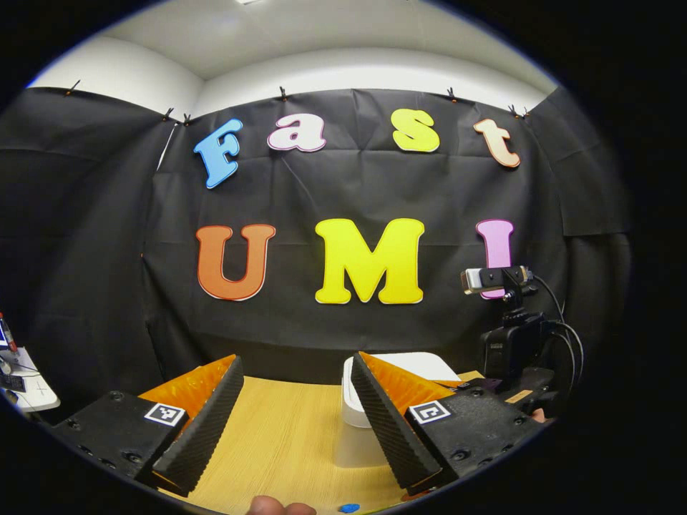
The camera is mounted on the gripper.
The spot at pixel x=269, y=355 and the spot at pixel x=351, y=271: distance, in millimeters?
483 millimeters.
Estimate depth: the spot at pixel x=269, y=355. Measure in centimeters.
77.5 centimeters.
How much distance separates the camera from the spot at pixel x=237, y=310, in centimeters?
77.5 centimeters.
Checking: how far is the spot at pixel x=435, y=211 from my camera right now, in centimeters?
84.1 centimeters.
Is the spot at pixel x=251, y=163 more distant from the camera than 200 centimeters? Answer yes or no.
No.
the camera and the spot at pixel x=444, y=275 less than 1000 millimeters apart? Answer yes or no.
Yes.
